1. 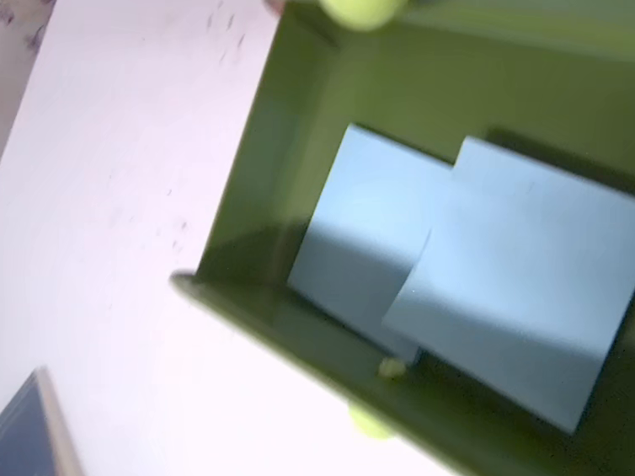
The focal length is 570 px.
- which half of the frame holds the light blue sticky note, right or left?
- Right.
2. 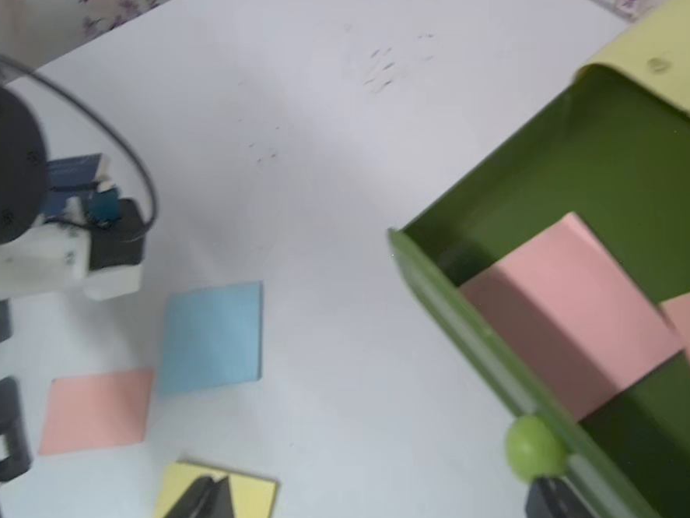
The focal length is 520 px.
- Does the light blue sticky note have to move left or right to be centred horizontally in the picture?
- Right.
